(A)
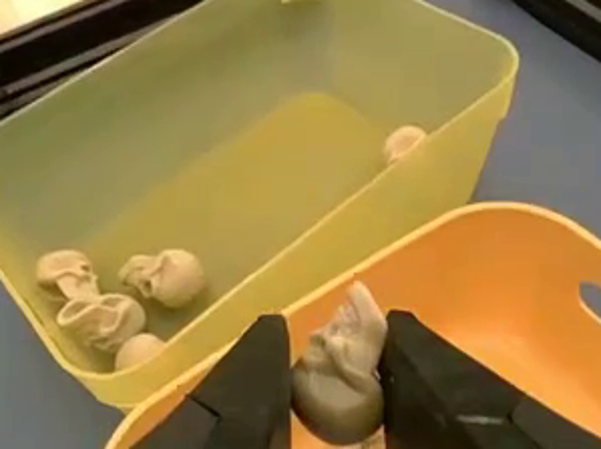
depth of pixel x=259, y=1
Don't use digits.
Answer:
Two hundred ninety-eight millimetres
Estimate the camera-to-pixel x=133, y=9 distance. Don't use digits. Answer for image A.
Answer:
Three hundred eighty-three millimetres
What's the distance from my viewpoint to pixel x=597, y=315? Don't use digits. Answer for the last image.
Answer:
Two hundred thirteen millimetres
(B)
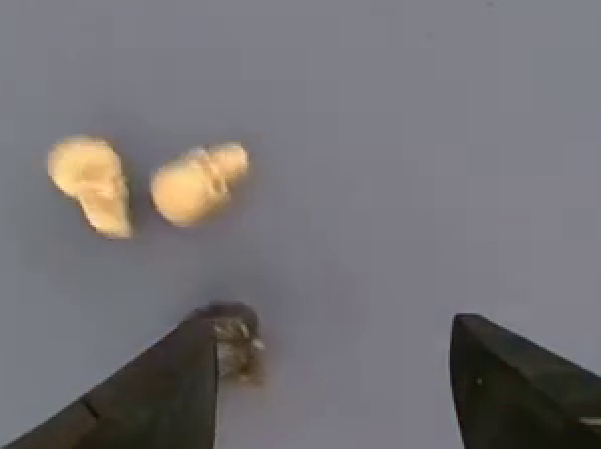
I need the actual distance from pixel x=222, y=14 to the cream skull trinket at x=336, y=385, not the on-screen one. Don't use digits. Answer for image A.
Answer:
Two hundred thirty-three millimetres
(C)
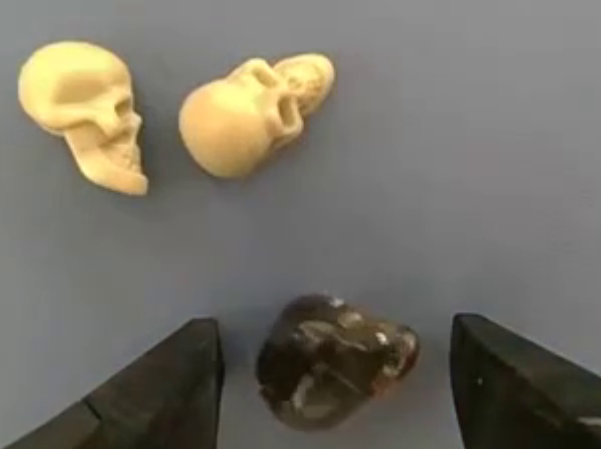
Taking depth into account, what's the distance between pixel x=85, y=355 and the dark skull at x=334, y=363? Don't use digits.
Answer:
Forty-one millimetres
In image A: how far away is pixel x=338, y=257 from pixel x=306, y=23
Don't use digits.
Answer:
One hundred forty-three millimetres
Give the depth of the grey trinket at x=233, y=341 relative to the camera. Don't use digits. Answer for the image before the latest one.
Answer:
One hundred sixty-one millimetres
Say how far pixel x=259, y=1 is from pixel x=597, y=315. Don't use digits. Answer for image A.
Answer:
One hundred ninety-three millimetres
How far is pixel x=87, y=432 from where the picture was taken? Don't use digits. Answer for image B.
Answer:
Sixty-five millimetres
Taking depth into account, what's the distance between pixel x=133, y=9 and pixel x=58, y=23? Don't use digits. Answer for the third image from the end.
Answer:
Forty-four millimetres
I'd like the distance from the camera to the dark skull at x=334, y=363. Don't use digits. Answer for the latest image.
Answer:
Ninety-nine millimetres
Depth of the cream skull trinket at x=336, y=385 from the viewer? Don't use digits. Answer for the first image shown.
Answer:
Eighty-eight millimetres
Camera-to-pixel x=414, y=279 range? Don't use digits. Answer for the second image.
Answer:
One hundred seventy-six millimetres
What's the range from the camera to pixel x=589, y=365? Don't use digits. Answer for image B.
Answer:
One hundred eighty-eight millimetres
